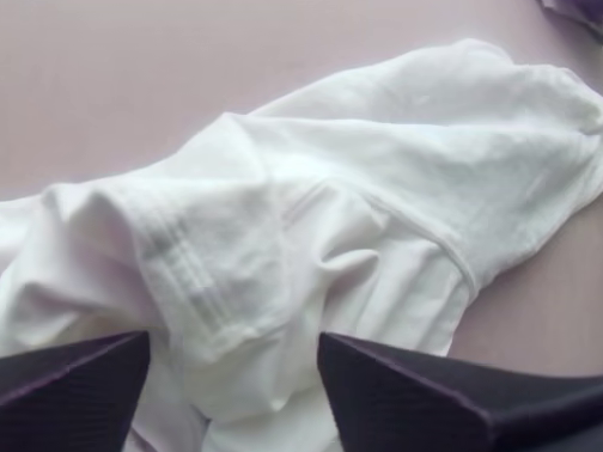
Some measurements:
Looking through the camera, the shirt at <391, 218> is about 0.176 metres away.
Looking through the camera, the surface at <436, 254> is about 0.195 metres away.
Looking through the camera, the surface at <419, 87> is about 0.231 metres away.
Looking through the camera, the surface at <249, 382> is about 0.117 metres away.
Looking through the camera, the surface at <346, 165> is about 0.186 metres away.
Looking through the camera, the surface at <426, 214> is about 0.198 metres away.
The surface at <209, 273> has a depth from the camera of 0.099 metres.
